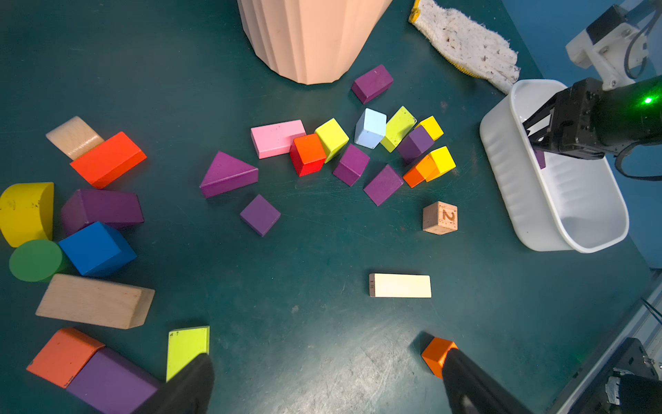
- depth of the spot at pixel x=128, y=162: 217 millimeters
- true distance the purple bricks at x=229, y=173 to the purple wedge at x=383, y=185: 175 millimeters
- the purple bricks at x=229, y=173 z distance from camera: 224 millimeters
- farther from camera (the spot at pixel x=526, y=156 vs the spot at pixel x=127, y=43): the spot at pixel x=526, y=156
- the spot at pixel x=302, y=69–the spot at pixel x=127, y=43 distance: 187 millimeters
